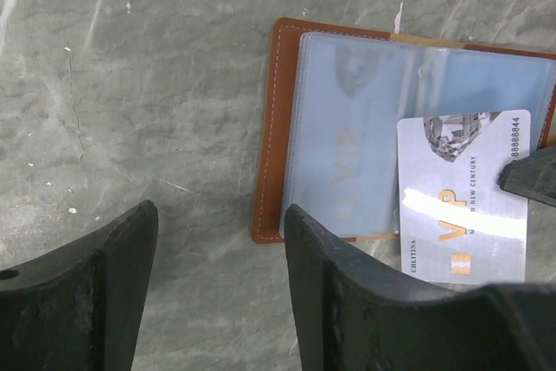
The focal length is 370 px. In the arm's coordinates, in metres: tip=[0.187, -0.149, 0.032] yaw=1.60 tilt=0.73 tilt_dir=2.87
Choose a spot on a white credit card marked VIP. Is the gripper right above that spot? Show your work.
White credit card marked VIP: at (461, 217)
Going straight down, the gripper lands at: (206, 191)
Gap right in the image ≈ 0.122 m
Gap up in the image ≈ -0.013 m
Image right, in the arm's axes = (cos(yaw), sin(yaw)) = (cos(1.60), sin(1.60)) = (-0.029, 1.000)
Image up, in the arm's axes = (-sin(yaw), cos(yaw)) = (-1.000, -0.029)
Move = gap right * image right + gap up * image up = 0.122 * (-0.029, 1.000) + (-0.013) * (-1.000, -0.029) = (0.009, 0.122) m
New position = tip + move = (0.187, -0.149) + (0.009, 0.122) = (0.196, -0.027) m
Distance to move = sqrt(0.009^2 + 0.122^2) = 0.122 m
Lined up (within 0.02 m)? 0.122 >= 0.02, so no
